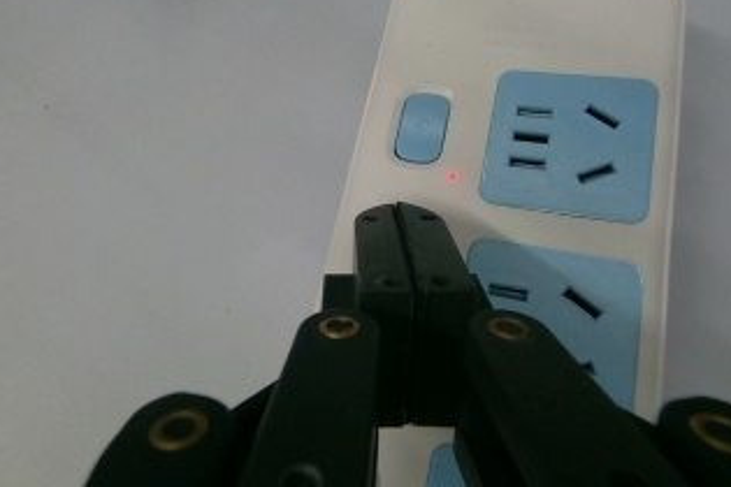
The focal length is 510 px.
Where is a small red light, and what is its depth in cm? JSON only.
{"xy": [453, 175], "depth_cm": 11.4}
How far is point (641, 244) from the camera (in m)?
0.100
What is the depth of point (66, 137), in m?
0.185
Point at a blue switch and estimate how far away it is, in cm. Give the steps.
Position in the image: (423, 128)
Endpoints: (400, 123), (444, 132)
Apparent size = √((444 - 400)² + (132 - 123)²) = 45 px
Physical size ≈ 1.0 cm
Depth = focal length · physical size / apparent size = 510 · 1.0 / 45 = 11.3 cm
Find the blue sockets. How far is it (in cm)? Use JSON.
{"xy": [567, 144], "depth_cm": 11.0}
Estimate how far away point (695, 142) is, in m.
0.132
